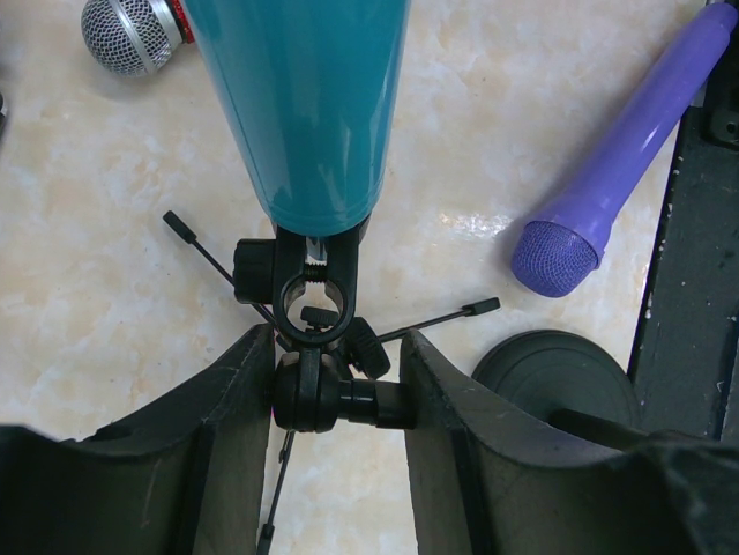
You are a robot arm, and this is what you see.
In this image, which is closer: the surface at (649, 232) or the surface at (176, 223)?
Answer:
Comparing the surface at (649, 232) with the surface at (176, 223), the nearer to the camera is the surface at (176, 223).
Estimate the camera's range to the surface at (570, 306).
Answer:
In camera coordinates, the surface at (570, 306) has a depth of 13.3 inches.
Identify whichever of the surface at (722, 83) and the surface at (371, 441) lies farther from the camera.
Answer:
As for the surface at (722, 83) and the surface at (371, 441), the farther away is the surface at (722, 83).
